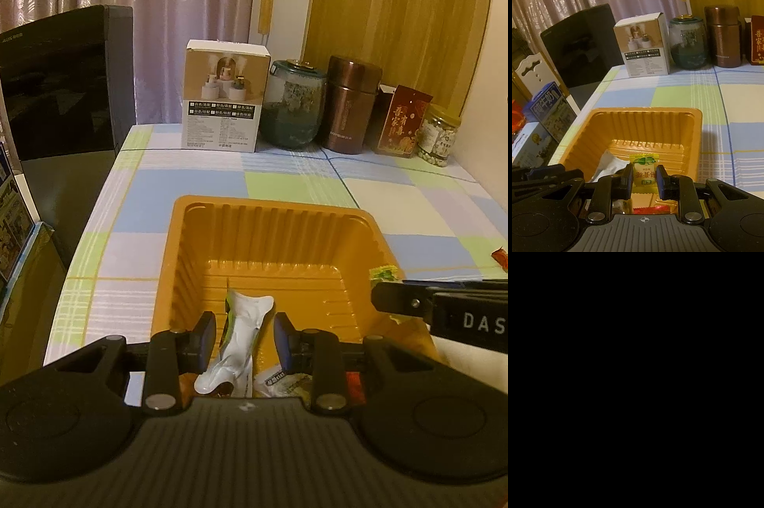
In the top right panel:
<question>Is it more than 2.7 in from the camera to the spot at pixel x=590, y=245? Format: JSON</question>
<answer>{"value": false}</answer>
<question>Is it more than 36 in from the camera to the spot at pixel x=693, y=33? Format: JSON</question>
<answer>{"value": false}</answer>
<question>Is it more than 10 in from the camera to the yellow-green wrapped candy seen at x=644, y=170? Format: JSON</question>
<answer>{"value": false}</answer>
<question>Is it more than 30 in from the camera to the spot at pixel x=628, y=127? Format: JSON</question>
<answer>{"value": false}</answer>
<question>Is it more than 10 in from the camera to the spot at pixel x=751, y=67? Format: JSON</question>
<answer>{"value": true}</answer>
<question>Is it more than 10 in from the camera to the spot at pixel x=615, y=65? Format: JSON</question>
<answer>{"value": true}</answer>
